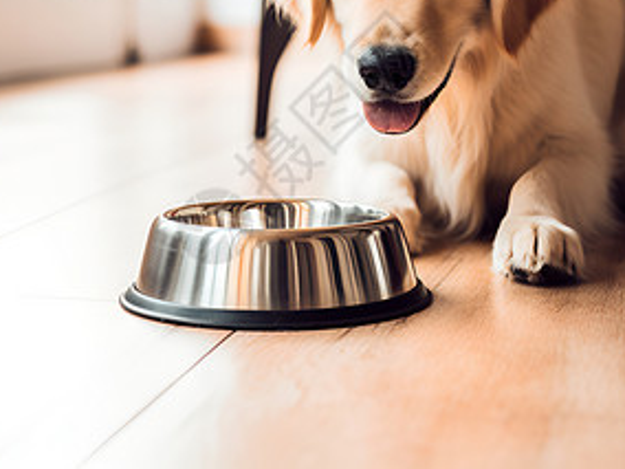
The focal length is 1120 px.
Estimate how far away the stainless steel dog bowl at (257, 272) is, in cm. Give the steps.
Endpoints: (120, 295), (430, 293)
Actual size: about 33.2 cm
Size in the image = sqrt((430 - 120)^2 + (295 - 293)^2) = 310 px
Depth = focal length * actual size / size in the image = 1120 * 33.2 / 310 = 119.9 cm
